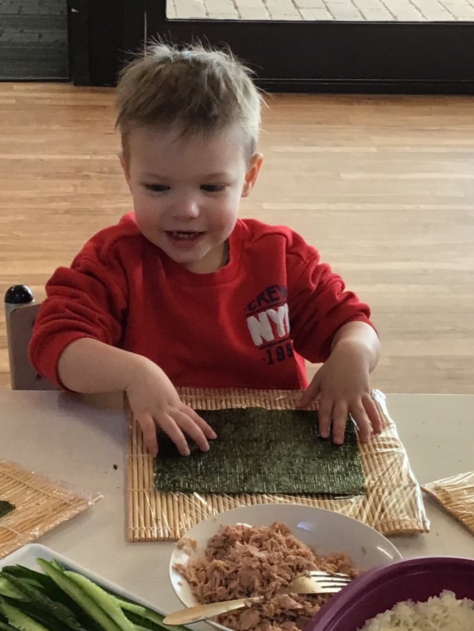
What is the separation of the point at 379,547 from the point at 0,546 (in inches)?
12.9

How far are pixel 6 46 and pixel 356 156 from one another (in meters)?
1.73

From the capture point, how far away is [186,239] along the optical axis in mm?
1323

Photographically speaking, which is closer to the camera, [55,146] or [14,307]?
[14,307]

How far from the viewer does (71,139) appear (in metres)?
3.73

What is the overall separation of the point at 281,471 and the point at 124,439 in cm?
17

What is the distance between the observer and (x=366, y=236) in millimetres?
3113

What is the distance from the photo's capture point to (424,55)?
4245mm

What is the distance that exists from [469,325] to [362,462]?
5.55 feet

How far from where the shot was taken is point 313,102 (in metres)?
4.16

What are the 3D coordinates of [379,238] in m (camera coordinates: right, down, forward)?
(0.42, -0.22, 3.10)

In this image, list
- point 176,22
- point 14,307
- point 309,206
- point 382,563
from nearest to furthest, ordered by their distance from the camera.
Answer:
point 382,563, point 14,307, point 309,206, point 176,22

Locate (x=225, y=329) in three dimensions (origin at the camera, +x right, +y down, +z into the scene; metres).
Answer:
(-0.01, 0.02, 1.39)

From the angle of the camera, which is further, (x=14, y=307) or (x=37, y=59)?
(x=37, y=59)

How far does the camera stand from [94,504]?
100cm

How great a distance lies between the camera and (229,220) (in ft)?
4.30

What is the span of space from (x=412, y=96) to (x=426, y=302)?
5.73ft

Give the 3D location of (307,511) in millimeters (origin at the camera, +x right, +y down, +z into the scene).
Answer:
(61, 171, 924)

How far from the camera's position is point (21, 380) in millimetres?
1376

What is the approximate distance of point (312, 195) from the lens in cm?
335

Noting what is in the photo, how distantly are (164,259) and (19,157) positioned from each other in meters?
2.31

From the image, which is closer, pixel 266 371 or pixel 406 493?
pixel 406 493

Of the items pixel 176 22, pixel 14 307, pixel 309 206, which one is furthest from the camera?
pixel 176 22
